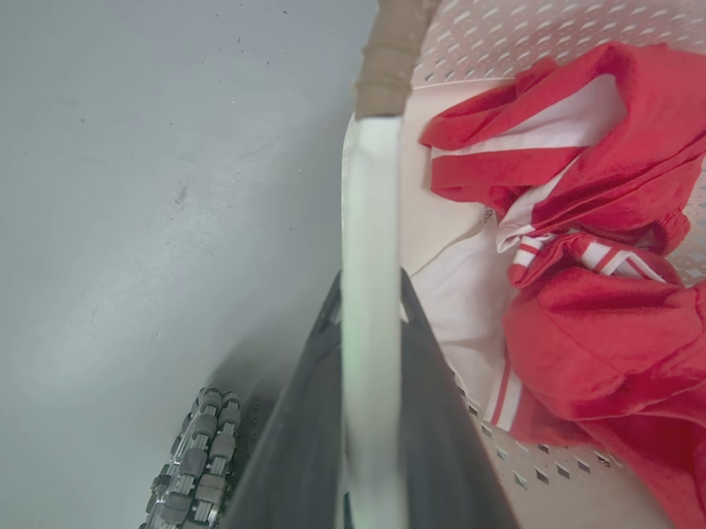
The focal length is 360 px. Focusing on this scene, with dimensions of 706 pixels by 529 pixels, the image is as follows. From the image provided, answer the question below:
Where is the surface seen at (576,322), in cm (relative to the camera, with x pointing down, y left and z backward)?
(3.3, -12.5, -19.3)

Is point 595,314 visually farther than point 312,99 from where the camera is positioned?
No

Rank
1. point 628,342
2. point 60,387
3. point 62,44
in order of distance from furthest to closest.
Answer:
point 60,387, point 62,44, point 628,342

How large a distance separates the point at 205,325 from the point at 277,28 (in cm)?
34.7

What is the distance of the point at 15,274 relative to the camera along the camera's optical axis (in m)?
0.405

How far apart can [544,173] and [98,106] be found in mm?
426

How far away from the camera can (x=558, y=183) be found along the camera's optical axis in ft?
0.612

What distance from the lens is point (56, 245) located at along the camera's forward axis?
1.321ft

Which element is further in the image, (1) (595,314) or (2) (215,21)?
(2) (215,21)

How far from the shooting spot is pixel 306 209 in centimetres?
43.0

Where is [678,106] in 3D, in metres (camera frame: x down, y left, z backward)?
(-0.076, -0.156, -0.153)

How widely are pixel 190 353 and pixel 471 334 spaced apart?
0.354 meters

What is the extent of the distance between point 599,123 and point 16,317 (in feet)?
1.882

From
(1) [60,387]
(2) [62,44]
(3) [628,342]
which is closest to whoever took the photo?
(3) [628,342]

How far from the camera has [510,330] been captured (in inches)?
8.49

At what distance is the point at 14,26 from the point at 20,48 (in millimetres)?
21

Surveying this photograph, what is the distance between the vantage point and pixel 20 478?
467 millimetres

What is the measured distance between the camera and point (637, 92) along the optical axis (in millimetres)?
148

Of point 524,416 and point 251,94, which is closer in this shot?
point 524,416

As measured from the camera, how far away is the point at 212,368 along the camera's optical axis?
463 millimetres

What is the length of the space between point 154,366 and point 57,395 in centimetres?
11.8

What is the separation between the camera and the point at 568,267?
208 millimetres

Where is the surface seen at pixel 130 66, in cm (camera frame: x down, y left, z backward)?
(-20.3, 22.7, -37.0)
